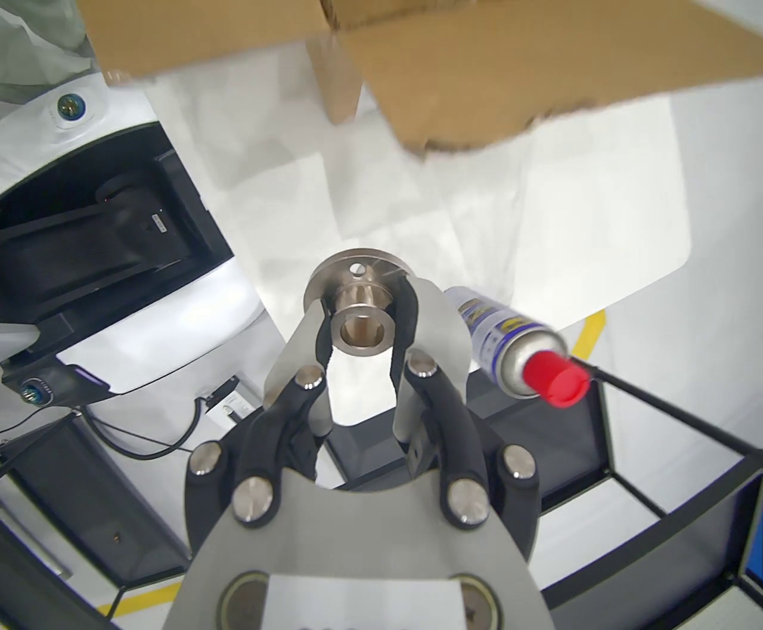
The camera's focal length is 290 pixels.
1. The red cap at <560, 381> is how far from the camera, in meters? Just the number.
0.191
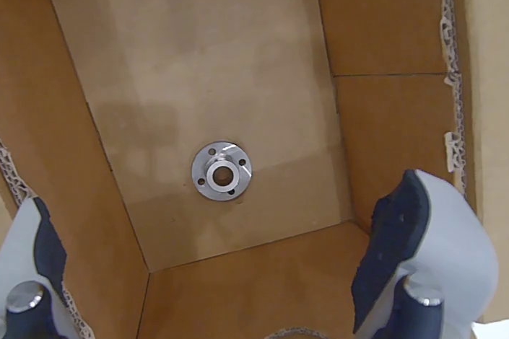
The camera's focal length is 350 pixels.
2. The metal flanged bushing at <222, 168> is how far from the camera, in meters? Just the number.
0.319
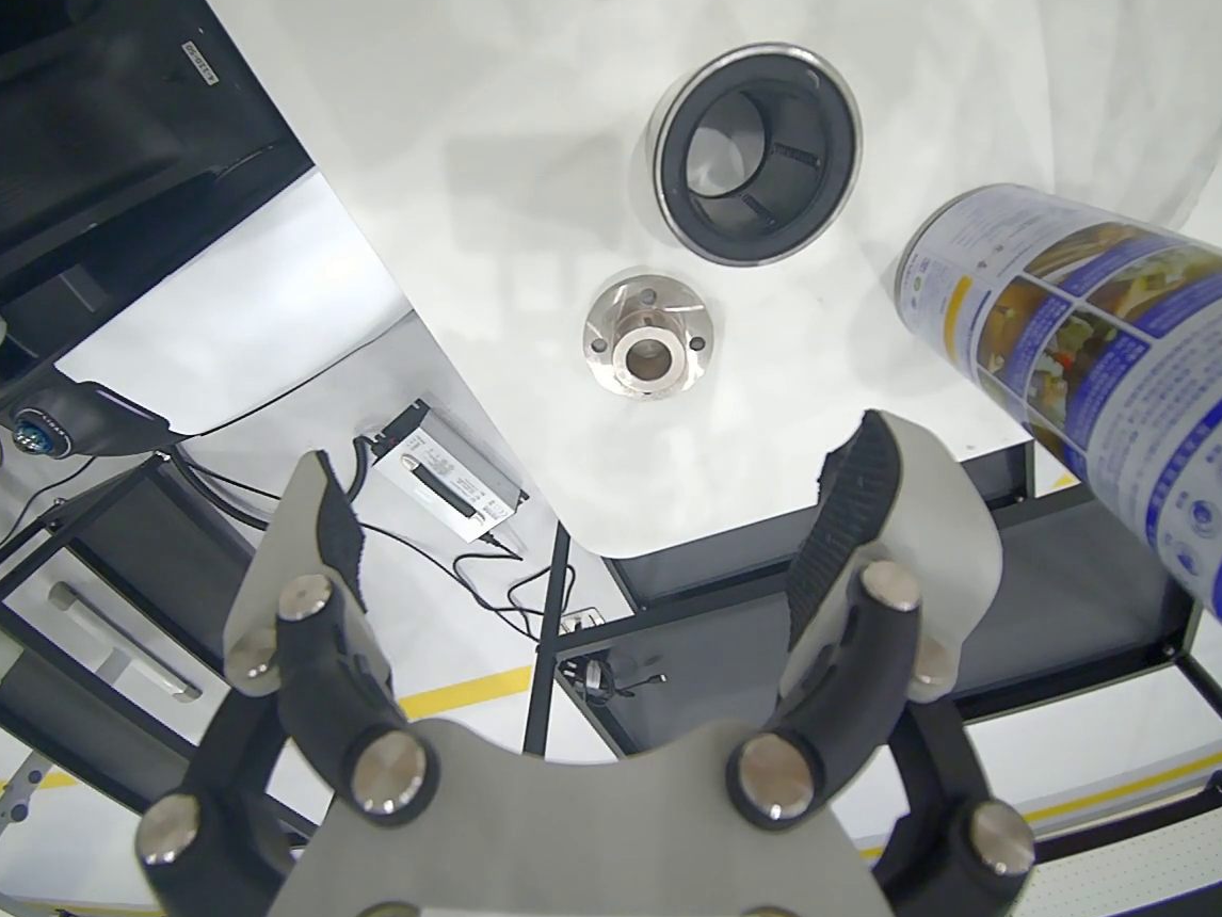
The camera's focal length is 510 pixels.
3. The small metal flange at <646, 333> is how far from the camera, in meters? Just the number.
0.201
